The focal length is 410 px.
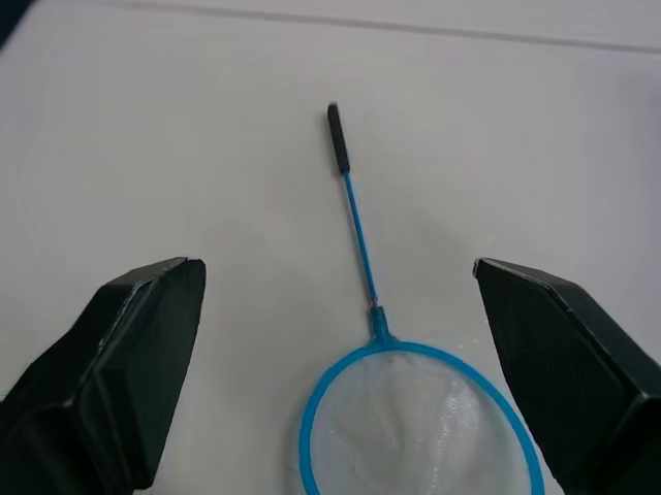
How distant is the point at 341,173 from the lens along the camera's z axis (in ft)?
0.646

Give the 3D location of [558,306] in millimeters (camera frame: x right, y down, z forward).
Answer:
(40, 10, 69)

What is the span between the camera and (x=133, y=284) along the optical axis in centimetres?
7.2

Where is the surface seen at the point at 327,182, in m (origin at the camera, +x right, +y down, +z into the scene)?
(0.000, -0.031, 0.194)

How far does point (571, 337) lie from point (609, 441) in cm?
1.6

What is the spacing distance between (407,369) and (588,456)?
0.083 metres

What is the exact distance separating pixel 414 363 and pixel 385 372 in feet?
0.036

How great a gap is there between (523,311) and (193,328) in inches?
2.79

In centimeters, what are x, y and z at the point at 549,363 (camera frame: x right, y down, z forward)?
(3.9, 2.1, 7.1)

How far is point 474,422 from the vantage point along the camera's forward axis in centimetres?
13.8

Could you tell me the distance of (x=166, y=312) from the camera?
7.6 centimetres

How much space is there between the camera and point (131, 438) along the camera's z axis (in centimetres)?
6.4

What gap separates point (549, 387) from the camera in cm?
7.1

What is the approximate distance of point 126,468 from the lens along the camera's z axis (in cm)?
6.4

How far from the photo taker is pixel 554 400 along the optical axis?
0.229ft

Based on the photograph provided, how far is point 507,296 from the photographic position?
87 millimetres

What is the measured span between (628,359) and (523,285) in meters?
0.023
